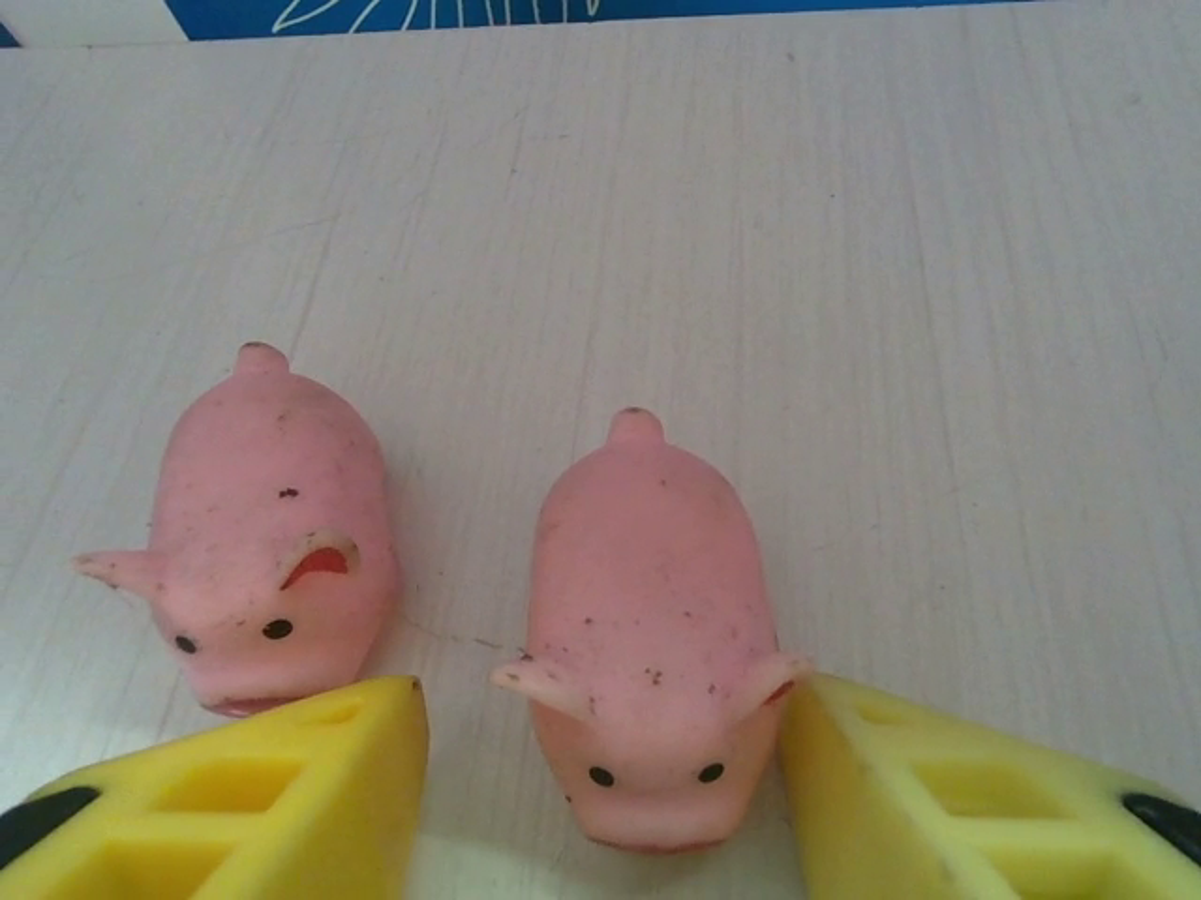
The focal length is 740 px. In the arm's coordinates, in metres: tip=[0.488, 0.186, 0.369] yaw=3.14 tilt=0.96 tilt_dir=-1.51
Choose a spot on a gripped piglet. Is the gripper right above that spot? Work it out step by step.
Gripped piglet: at (652, 674)
Spot straight below the gripper: (607, 713)
Offset right in the picture ≈ 0.007 m
Offset up in the picture ≈ 0.000 m
Picture right, in the arm's axes = (cos(yaw), sin(yaw)) = (cos(3.14), sin(3.14)) = (-1.000, 0.002)
Picture up, in the arm's axes = (-sin(yaw), cos(yaw)) = (-0.002, -1.000)
Move = offset right × picture right + offset up × picture up = 0.007 × (-1.000, 0.002) + 0.000 × (-0.002, -1.000) = (-0.007, 0.000) m
New position = tip + move = (0.488, 0.186) + (-0.007, 0.000) = (0.481, 0.186) m
Distance to move = √((-0.007)² + 0.000²) = 0.007 m
Lined up (within 0.02 m)? 0.007 < 0.02, so yes
